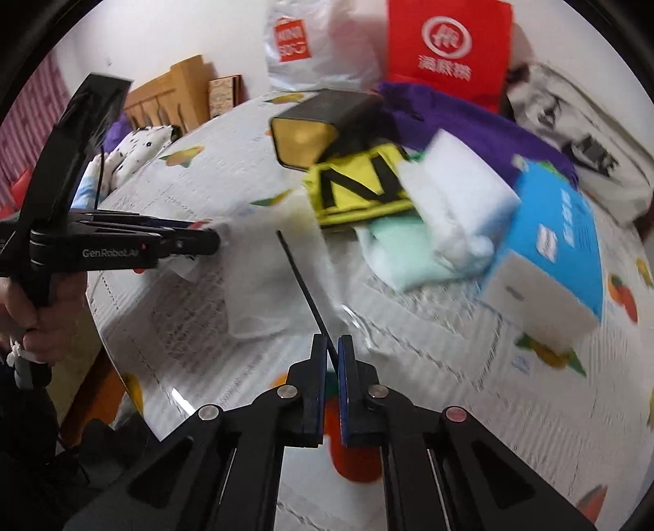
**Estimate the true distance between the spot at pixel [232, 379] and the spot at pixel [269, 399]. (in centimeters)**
7.6

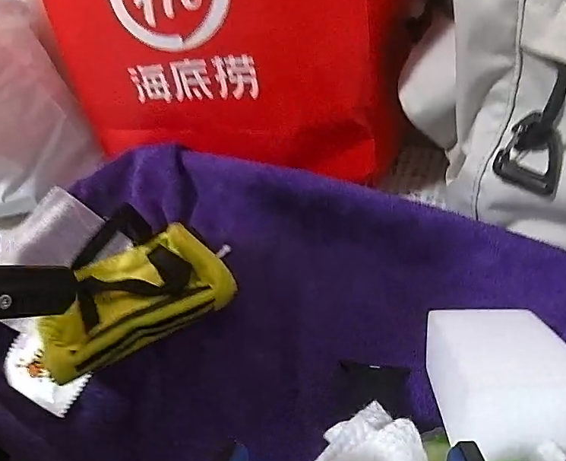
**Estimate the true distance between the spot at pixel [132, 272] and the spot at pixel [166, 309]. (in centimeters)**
3.9

